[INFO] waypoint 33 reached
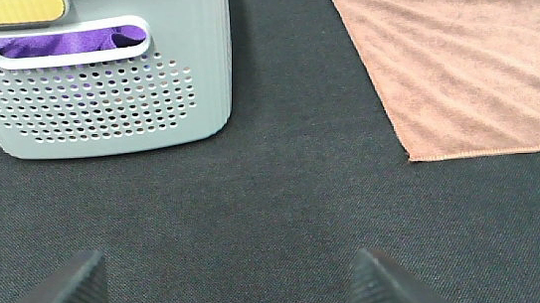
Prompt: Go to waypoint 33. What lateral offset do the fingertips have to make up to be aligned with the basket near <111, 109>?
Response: 9.8cm to the left.

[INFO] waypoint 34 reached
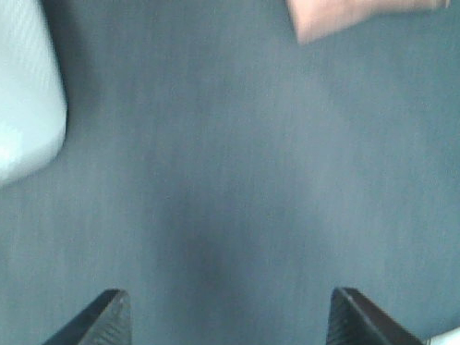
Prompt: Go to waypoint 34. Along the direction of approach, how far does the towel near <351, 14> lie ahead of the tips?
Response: Roughly 37.6cm.

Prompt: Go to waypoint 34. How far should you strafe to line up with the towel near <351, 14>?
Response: 12.3cm to the right.

